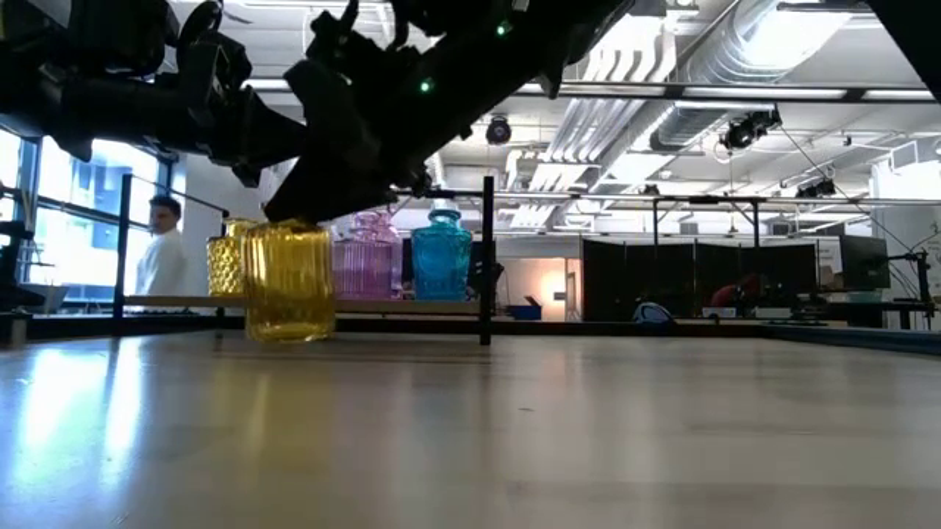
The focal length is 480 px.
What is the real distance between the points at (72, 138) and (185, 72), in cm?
14.2
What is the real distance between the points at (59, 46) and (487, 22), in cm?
35.6
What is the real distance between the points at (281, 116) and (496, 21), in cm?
23.1
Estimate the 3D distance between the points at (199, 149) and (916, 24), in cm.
59.1
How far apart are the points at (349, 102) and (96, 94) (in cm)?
29.5
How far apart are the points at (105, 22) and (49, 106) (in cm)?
8.5
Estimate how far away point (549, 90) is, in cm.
32.7
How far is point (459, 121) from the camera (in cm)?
31.2
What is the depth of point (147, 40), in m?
0.421
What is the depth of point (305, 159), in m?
0.310
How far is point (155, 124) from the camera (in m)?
0.404
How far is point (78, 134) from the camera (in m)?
0.409
